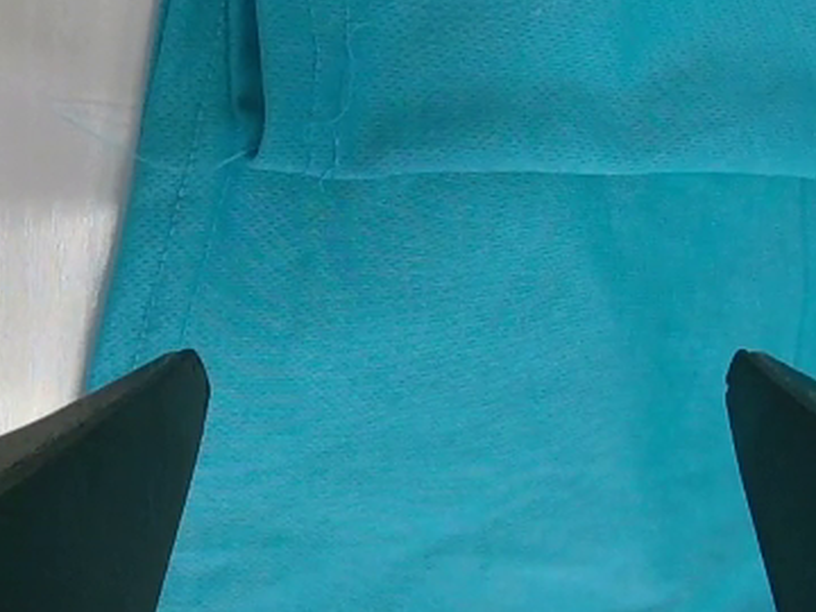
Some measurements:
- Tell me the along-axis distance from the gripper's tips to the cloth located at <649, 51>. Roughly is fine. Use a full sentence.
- Only counting the approach direction, the cloth located at <649, 51> is forward of the fingertip plane by 0.08 m.
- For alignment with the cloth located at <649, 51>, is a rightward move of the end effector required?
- yes
